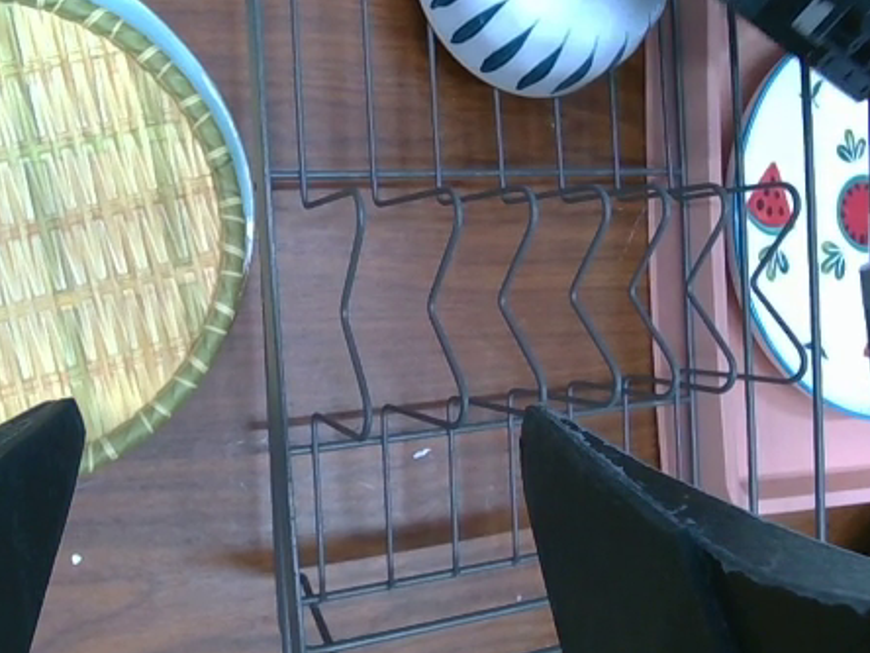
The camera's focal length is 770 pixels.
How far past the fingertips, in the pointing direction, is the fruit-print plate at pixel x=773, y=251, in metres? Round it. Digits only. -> 0.18
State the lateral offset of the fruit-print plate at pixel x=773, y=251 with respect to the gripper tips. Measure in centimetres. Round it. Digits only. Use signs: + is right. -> 22
